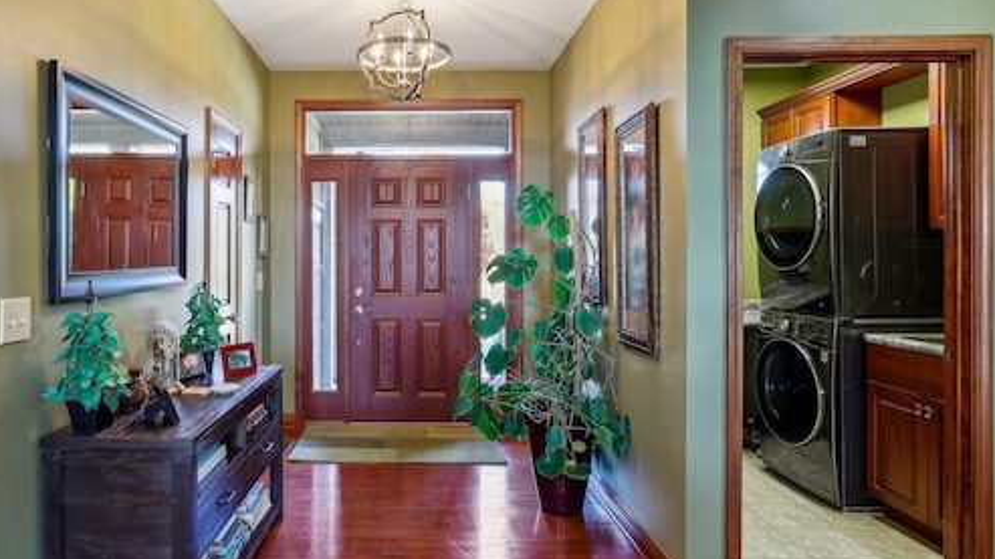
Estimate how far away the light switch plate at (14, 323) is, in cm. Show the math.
Endpoints: (14, 297), (14, 343)
Physical size ≈ 13.2 cm
Apparent size = 343 - 297 = 46 px
Focal length ≈ 630 px
Depth = focal length * physical size / apparent size = 630 * 13.2 / 46 = 180.8 cm
